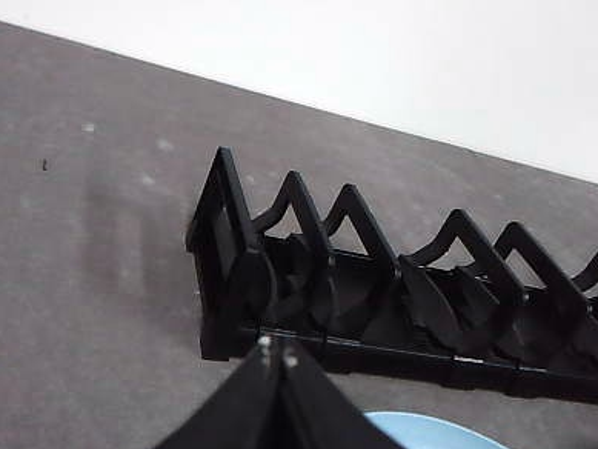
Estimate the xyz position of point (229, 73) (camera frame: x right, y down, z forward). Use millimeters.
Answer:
(-81, -176, 808)

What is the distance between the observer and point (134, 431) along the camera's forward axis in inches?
13.31

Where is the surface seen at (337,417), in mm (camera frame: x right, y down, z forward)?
(5, 27, 98)

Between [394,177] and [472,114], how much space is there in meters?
0.230

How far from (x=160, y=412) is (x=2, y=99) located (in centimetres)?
34.2

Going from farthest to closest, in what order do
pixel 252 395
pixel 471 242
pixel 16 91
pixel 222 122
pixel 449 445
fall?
pixel 222 122
pixel 16 91
pixel 471 242
pixel 449 445
pixel 252 395

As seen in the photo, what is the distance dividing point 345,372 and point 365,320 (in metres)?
0.035

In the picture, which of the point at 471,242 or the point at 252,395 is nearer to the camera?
the point at 252,395

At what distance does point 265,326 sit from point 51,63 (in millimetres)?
402

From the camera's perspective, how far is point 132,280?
1.428 ft

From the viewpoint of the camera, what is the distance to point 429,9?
82.5cm

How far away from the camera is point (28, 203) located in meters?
0.462

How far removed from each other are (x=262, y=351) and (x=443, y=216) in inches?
23.49

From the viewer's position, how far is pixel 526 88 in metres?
0.910

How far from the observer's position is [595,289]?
62.7cm

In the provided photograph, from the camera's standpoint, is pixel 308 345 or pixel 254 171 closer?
pixel 308 345

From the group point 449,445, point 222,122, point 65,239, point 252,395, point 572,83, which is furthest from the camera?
point 572,83

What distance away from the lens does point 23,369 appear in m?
0.343

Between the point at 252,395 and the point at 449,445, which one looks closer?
the point at 252,395

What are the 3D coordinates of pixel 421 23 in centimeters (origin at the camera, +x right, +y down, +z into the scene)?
(14.5, -23.8, 83.1)

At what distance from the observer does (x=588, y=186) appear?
955 mm

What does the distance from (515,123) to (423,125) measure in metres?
0.129

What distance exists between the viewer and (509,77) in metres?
0.896
